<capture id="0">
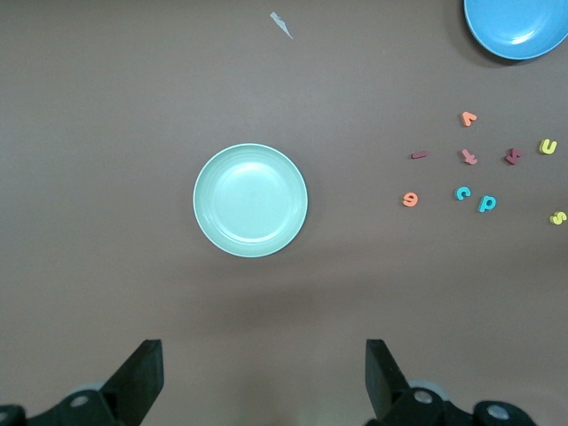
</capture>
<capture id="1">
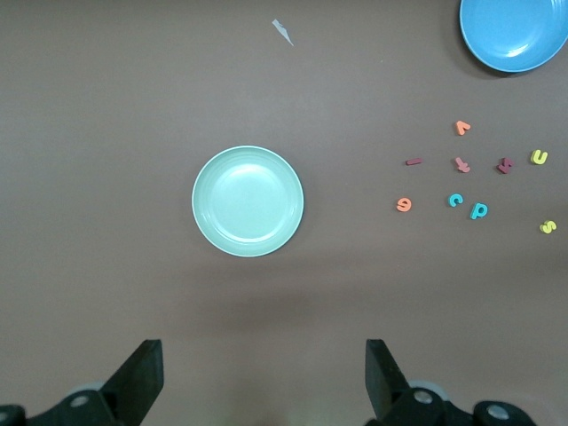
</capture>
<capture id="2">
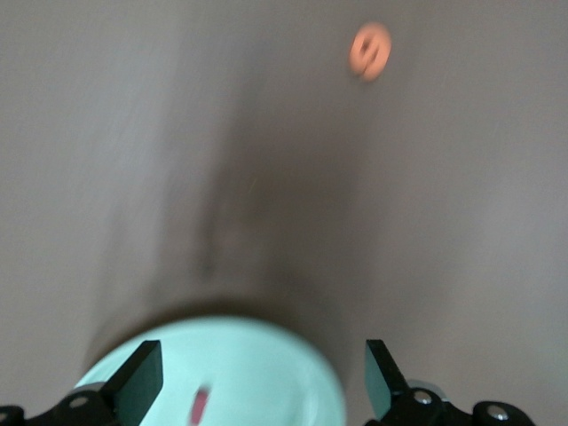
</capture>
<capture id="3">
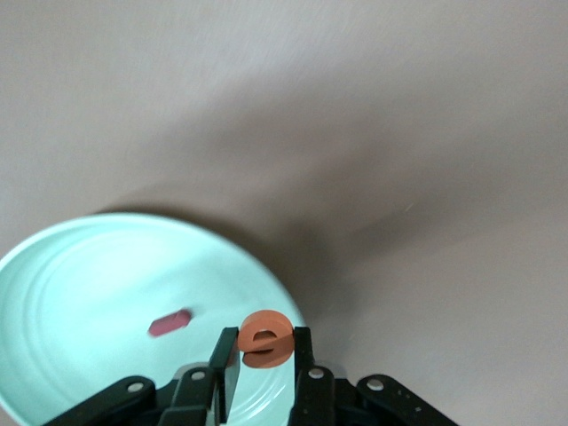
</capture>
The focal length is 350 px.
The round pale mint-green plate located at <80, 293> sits 208 mm from the camera.
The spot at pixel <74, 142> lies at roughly 183 mm from the camera.
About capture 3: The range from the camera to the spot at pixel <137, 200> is 195 mm.
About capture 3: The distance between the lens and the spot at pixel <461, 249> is 211 mm.
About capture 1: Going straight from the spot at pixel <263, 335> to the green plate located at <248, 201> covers 264 mm.
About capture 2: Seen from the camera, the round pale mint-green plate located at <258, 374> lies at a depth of 247 mm.
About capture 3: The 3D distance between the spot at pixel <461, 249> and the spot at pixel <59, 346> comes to 263 mm.
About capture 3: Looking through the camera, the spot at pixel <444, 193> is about 198 mm away.
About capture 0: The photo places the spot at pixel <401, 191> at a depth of 623 mm.
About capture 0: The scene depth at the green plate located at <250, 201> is 612 mm.
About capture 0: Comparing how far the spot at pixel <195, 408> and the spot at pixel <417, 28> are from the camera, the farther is the spot at pixel <195, 408>.
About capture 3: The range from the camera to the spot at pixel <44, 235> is 172 mm.
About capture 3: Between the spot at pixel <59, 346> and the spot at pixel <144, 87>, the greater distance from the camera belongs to the spot at pixel <59, 346>.
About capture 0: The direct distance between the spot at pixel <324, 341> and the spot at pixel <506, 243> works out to 389 mm.
